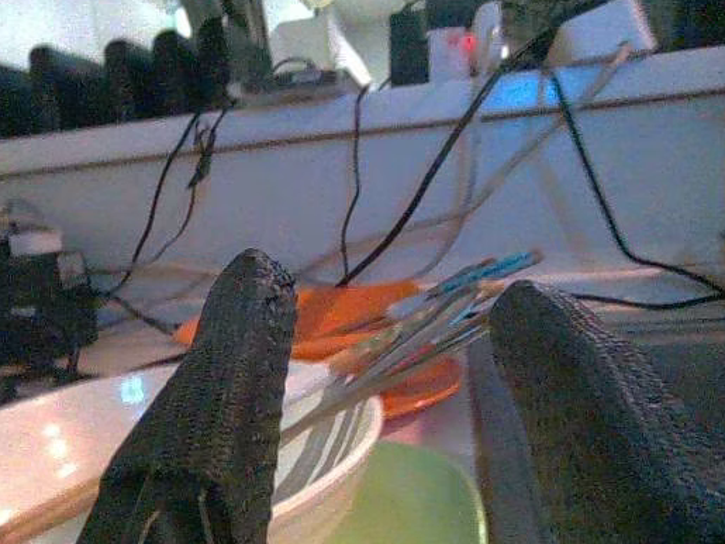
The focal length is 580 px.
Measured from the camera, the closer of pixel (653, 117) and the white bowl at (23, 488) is the white bowl at (23, 488).
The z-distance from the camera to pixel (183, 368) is 72 millimeters.
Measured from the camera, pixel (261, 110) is 578 millimeters away.
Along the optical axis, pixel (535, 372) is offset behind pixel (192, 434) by 23 millimeters.
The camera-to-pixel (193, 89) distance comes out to 663 millimeters.
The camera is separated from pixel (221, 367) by 71 millimeters.
